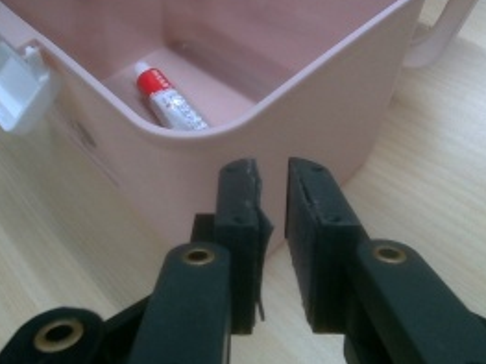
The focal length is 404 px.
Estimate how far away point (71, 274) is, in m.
0.23
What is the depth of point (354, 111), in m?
0.19
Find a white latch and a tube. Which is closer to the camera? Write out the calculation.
White latch: at (13, 85), depth ~ 17.0 cm
Tube: at (173, 102), depth ~ 28.8 cm
Comparison: 17.0 < 28.8
Closer to the camera: white latch
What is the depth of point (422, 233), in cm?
23.7
